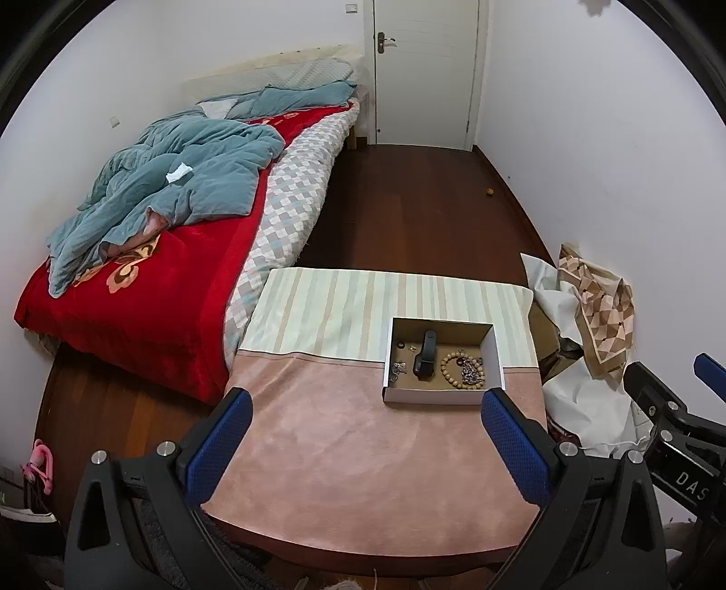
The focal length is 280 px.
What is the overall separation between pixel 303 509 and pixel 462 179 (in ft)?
6.438

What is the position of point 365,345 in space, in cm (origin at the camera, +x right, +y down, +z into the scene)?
(0.2, 6.4, 47.6)

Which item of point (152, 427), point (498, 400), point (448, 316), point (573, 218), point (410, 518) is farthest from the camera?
point (573, 218)

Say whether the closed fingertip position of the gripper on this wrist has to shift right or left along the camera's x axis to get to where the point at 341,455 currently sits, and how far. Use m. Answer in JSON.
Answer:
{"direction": "left", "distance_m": 0.034}

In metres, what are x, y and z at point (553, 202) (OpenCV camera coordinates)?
(0.901, -0.504, 1.039)

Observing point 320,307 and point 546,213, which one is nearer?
point 320,307

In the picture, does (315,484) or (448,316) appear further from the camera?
(448,316)

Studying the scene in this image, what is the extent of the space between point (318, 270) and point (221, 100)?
6.798 ft

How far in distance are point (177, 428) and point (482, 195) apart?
1996mm

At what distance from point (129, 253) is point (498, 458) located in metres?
1.032

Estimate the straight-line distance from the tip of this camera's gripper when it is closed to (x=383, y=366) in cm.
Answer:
32.9

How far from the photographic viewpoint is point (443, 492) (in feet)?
1.068

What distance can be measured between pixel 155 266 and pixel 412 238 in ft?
3.569

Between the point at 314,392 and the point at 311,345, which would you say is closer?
the point at 314,392

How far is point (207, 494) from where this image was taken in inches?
2.53

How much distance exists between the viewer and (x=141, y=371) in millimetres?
589

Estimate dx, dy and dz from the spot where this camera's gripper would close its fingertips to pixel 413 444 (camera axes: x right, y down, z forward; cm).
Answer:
(7.1, 16.7, 24.3)

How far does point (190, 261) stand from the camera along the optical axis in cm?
53.5

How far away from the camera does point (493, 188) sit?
64.15 inches

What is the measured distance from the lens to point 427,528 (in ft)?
0.961

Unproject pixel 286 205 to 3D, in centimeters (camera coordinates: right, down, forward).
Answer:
(-21.6, -28.1, 70.9)

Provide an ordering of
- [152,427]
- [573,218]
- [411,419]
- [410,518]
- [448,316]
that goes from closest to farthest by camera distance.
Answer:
[410,518], [411,419], [448,316], [152,427], [573,218]

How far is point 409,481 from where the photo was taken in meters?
0.340

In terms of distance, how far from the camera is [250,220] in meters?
0.633

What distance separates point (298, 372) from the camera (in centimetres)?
44.3

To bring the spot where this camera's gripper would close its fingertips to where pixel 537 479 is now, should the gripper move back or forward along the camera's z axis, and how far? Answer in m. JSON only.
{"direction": "back", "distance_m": 0.069}

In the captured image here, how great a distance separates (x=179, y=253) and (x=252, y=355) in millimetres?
339
